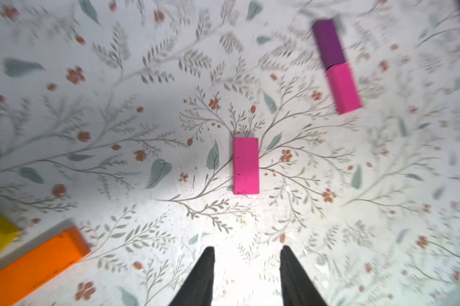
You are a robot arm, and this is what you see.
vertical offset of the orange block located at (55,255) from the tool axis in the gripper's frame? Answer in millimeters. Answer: down 54 millimeters
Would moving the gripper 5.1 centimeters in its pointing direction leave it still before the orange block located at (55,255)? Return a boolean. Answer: false
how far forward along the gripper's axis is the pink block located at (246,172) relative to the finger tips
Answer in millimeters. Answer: about 103 millimeters
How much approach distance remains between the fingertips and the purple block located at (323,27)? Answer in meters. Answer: about 0.213 meters
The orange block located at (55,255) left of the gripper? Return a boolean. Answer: true
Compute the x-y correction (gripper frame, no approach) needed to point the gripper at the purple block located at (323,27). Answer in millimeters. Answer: right 101 millimeters, up 124 millimeters
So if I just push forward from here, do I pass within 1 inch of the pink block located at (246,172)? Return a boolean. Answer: true
